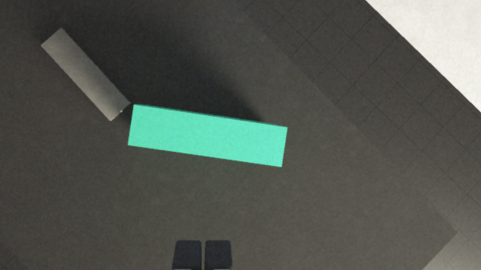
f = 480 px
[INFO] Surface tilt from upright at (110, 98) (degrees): 90
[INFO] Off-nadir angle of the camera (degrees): 7
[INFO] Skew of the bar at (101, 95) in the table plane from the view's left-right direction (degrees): 48
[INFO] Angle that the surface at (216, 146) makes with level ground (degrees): 0
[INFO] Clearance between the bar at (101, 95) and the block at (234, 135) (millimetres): 17
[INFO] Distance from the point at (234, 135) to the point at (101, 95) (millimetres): 192
